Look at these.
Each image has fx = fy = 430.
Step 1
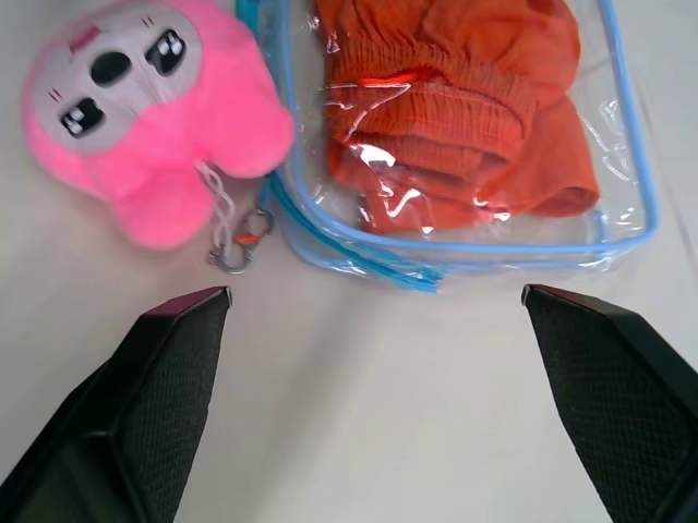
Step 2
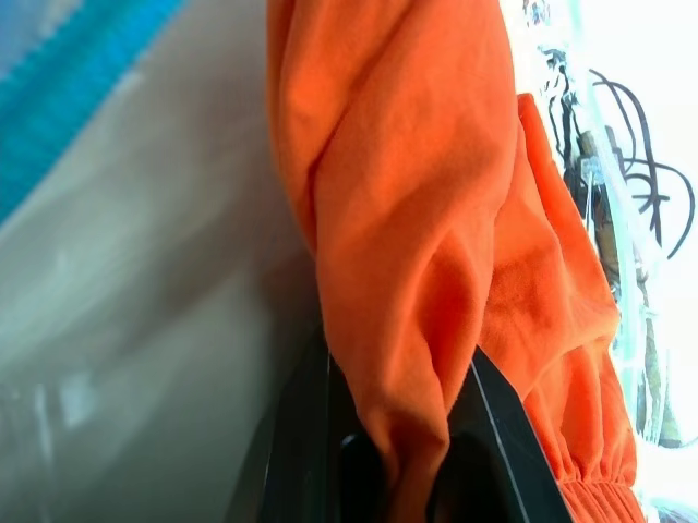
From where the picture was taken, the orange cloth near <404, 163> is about 64 mm away.
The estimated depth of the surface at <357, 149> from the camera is 64 mm.
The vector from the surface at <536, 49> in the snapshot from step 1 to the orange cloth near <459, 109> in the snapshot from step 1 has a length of 63 mm.
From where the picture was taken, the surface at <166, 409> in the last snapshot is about 73 mm away.
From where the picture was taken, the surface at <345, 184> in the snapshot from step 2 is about 64 mm away.
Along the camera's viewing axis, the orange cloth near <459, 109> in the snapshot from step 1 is 193 mm out.
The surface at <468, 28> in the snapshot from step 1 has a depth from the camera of 210 mm.
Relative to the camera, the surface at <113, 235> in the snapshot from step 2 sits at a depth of 73 mm.
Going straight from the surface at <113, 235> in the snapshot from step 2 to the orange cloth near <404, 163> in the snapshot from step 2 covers 50 mm.
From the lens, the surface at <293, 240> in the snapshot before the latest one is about 213 mm away.
